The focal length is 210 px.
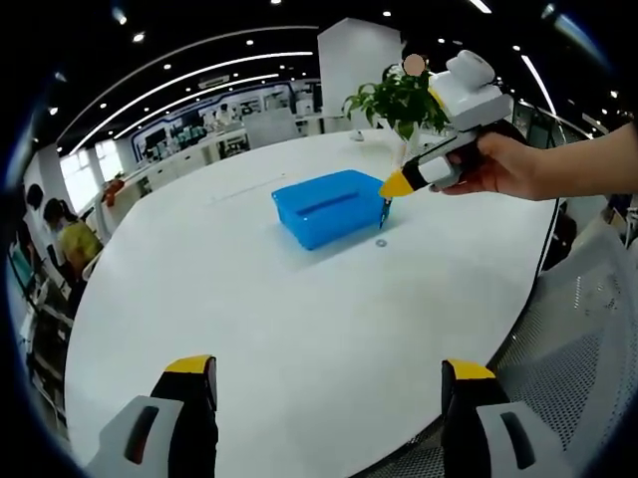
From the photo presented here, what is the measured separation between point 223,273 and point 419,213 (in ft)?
1.098

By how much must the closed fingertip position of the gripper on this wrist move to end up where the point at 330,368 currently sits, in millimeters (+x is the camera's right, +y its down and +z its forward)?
(-4, 41, 54)

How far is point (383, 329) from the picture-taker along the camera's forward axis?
195 millimetres

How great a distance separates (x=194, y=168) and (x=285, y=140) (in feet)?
4.398

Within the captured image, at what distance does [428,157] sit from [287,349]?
23.4 centimetres

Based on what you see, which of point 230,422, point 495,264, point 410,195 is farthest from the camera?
point 410,195

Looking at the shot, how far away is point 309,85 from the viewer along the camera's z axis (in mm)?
4213

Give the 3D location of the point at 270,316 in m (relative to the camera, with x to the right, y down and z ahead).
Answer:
(-0.065, 0.064, 0.216)

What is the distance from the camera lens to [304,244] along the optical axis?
0.284 metres

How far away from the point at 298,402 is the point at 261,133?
1.741 m

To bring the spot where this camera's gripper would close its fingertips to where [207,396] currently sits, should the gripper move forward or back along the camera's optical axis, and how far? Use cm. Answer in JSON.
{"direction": "back", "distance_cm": 5.1}

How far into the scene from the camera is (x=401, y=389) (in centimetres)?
14.7

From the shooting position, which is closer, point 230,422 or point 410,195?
point 230,422

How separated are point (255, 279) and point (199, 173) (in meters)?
0.786

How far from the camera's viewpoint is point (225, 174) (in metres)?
0.641

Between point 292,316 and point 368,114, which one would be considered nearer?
point 292,316

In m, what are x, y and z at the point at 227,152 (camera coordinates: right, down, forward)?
(-2.368, -2.404, 3.970)

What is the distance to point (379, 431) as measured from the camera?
0.400 ft

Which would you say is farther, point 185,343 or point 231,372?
point 185,343

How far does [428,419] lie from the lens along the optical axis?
122mm

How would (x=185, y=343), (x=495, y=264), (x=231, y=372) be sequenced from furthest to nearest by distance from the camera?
(x=495, y=264) → (x=185, y=343) → (x=231, y=372)

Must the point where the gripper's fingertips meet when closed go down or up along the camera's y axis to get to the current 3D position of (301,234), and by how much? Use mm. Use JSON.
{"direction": "up", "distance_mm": 89}

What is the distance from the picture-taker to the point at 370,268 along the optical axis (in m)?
0.258

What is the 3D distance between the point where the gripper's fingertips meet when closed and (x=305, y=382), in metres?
0.073

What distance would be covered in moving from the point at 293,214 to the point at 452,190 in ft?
0.662

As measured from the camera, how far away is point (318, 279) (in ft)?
0.824

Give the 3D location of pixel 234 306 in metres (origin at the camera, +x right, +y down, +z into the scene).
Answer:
(-0.114, 0.058, 0.227)
